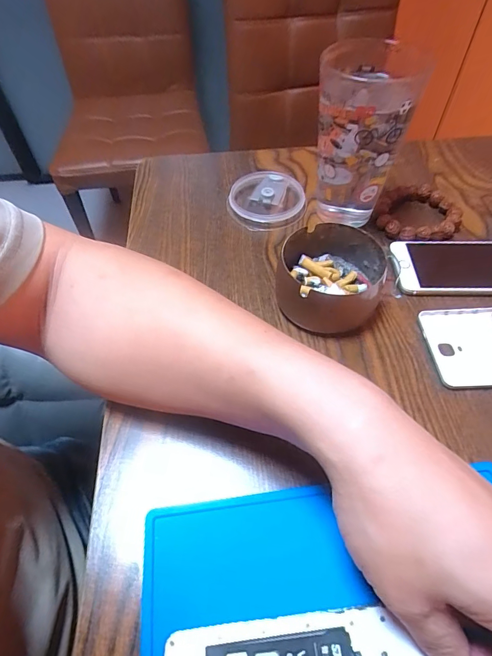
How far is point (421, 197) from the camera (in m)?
0.391
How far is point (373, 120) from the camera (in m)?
0.325
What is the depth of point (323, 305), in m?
0.304
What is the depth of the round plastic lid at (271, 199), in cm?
41.9
